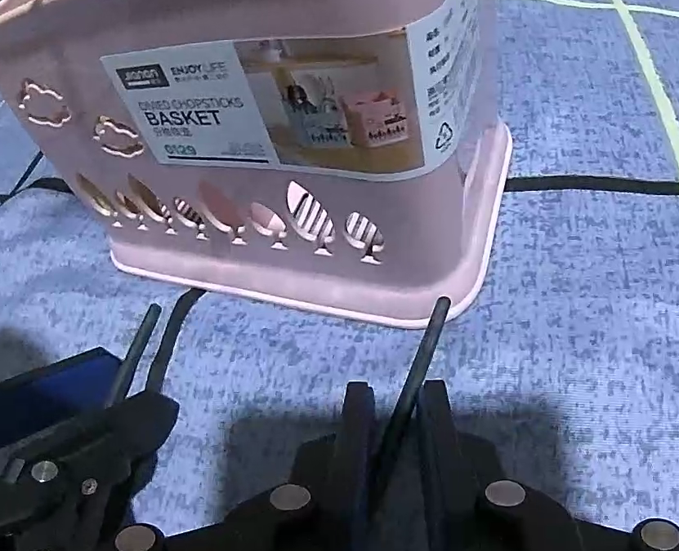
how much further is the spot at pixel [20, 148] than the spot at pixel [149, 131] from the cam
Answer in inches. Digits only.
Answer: 6.5
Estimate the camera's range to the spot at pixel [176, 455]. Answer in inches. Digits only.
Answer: 5.3
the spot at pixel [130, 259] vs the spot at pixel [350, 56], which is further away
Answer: spot at pixel [130, 259]
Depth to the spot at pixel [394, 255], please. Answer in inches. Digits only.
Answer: 5.0
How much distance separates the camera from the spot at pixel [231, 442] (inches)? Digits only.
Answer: 5.2
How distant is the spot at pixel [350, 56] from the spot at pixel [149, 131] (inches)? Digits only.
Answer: 2.4
